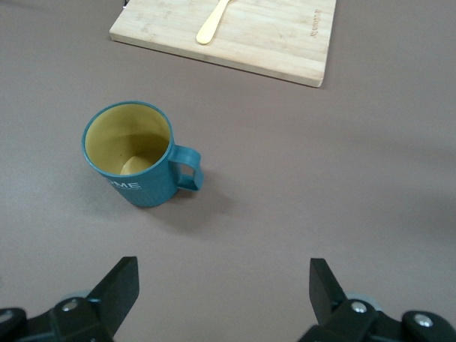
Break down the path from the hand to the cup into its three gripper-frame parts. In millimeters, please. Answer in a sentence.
To bring the fingertips to the cup, the gripper must move 123 mm left, 68 mm up and 184 mm forward.
